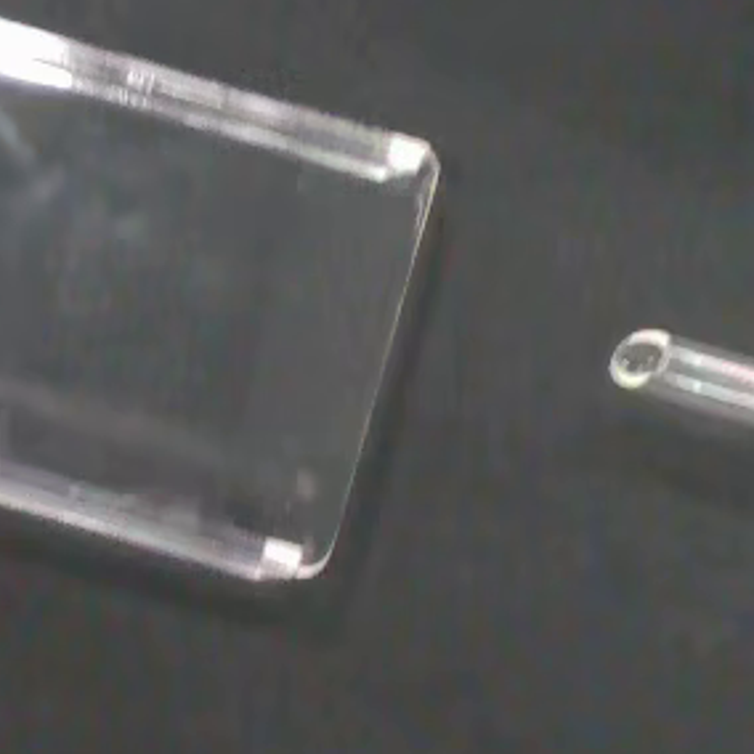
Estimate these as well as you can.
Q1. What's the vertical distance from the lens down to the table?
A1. 295 millimeters

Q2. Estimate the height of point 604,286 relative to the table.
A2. 0 millimeters

